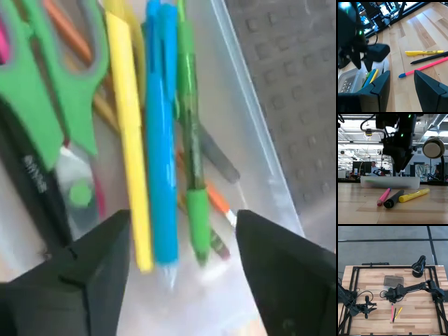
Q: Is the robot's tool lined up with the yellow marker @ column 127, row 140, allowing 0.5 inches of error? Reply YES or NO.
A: NO
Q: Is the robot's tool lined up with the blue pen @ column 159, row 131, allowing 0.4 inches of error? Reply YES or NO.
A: NO
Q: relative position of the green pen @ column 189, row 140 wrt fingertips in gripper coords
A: right 0.3 inches, up 0.6 inches, forward 2.3 inches
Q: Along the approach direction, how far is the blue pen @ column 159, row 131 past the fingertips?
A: 2.0 inches
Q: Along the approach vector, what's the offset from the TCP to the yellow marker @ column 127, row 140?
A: 1.9 inches
